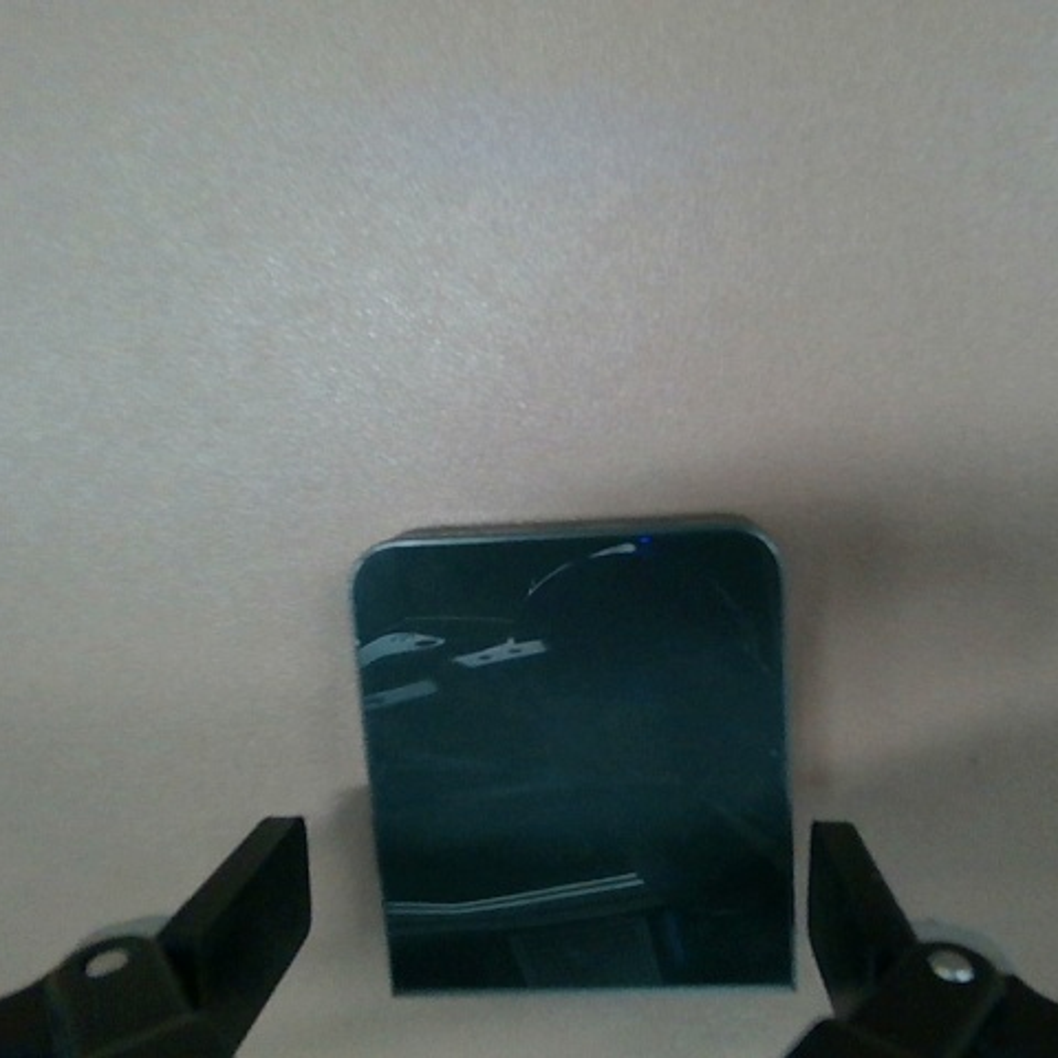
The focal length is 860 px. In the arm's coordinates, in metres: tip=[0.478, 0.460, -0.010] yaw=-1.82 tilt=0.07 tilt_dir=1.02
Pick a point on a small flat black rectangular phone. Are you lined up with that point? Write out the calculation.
Small flat black rectangular phone: pixel (571, 759)
Spot straight below the gripper: (566, 842)
Error right in the image ~ 0.004 m
Error up in the image ~ 0.023 m
Image right, in the arm's axes = (cos(yaw), sin(yaw)) = (cos(-1.82), sin(-1.82)) = (-0.247, -0.969)
Image up, in the arm's axes = (-sin(yaw), cos(yaw)) = (0.969, -0.247)
Move = error right * image right + error up * image up = 0.004 * (-0.247, -0.969) + 0.023 * (0.969, -0.247) = (0.021, -0.010) m
Target = tip + move = (0.478, 0.460) + (0.021, -0.010) = (0.499, 0.450) m
Length of the move = sqrt(0.021**2 + (-0.010)**2) = 0.023 m
Lined up (within 0.02 m)? 0.023 >= 0.02, so no
